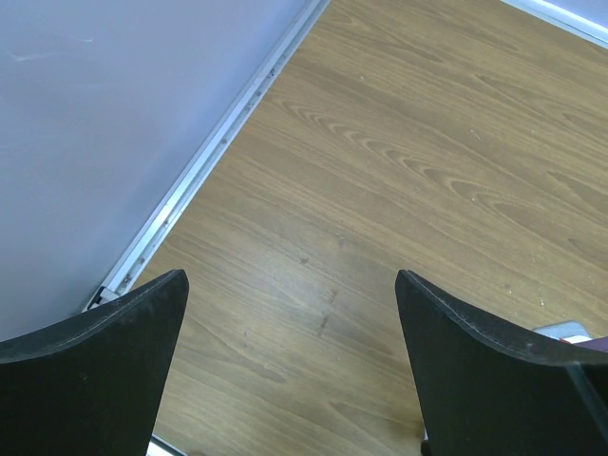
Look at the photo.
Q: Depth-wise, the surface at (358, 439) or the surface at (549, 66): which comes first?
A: surface at (358, 439)
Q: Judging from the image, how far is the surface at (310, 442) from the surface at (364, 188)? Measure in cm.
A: 27.6
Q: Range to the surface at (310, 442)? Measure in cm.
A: 35.9
